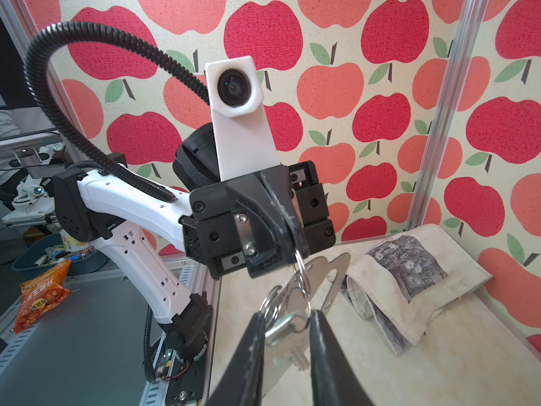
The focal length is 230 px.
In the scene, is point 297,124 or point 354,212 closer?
point 297,124

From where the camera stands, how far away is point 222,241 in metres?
0.15

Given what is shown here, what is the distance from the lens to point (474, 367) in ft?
1.53

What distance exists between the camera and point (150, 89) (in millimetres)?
573

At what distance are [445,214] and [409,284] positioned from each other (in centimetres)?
29.7

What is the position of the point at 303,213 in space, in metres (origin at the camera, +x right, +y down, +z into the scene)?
(0.025, 0.007, 0.164)

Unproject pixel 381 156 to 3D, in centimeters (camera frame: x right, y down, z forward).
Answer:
(36.0, -14.1, 70.8)

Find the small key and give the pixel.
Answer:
[286, 325]

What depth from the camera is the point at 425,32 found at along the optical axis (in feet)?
1.77

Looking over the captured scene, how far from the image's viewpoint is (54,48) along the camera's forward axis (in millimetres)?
127

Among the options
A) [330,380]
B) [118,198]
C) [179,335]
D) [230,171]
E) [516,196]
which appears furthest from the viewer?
[516,196]

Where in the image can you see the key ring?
[303, 276]

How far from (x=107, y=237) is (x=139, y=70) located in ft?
1.28

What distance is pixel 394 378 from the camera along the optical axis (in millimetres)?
469

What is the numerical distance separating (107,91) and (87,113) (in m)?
0.08

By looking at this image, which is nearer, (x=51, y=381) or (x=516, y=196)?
(x=516, y=196)

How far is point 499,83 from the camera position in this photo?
1.609 feet

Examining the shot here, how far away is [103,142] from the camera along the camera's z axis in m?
0.63

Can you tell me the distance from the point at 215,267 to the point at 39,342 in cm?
76.3
